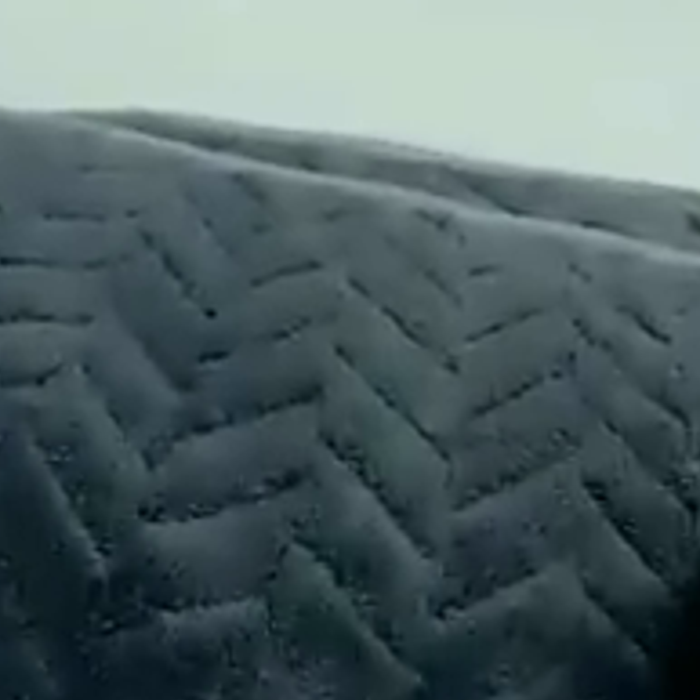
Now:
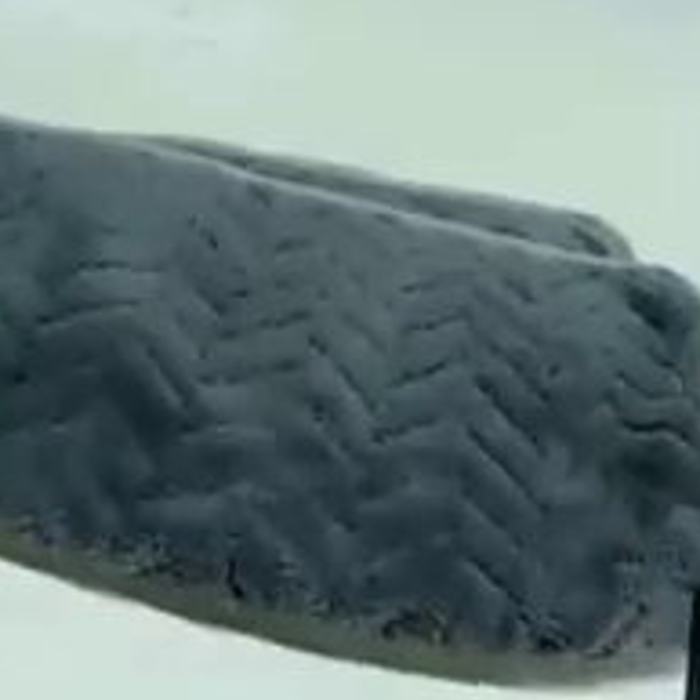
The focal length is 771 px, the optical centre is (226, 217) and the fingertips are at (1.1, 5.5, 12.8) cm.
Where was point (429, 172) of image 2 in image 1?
[485, 142]
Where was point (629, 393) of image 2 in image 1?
out of view
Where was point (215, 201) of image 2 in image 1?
[181, 203]
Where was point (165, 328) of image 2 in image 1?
[87, 419]
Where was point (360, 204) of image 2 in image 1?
[395, 196]
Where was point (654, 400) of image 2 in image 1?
out of view
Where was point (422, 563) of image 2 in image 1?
out of view
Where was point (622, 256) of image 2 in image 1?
out of view
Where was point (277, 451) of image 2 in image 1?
[269, 643]
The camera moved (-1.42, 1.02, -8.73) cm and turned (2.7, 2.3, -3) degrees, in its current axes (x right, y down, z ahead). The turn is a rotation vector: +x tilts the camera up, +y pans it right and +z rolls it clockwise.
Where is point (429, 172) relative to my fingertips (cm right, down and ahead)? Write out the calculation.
Same point in image 1: (485, 142)
Lens distortion: too large to triangulate
Depth ≈ 31.6 cm
Right of the camera ≈ 8.6 cm
Down from the camera ≈ -1.9 cm
From the fingertips = (right, down, depth) - fingertips = (8.6, -1.9, 31.6) - (1.1, 5.5, 12.8) = (7.5, -7.4, 18.8) cm
Would closing now pinch that exact spot? no
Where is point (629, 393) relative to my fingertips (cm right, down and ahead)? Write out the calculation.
Same point in image 1: out of view, so can't triangulate
Depth ≈ 19.7 cm
Right of the camera ≈ 11.7 cm
Down from the camera ≈ 5.1 cm
From the fingertips = (right, down, depth) - fingertips = (11.7, 5.1, 19.7) - (1.1, 5.5, 12.8) = (10.6, -0.4, 6.9) cm
Would closing now pinch that exact spot? no
